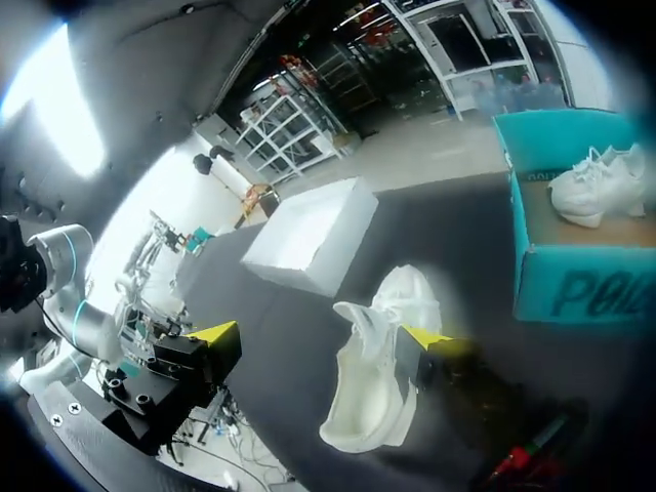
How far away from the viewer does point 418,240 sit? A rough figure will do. 401 millimeters
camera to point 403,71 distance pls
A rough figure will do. 3069 millimeters
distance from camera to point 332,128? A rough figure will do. 3109 millimeters
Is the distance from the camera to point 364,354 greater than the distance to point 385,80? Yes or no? No
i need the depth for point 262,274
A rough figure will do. 664 millimeters
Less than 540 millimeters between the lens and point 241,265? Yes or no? No
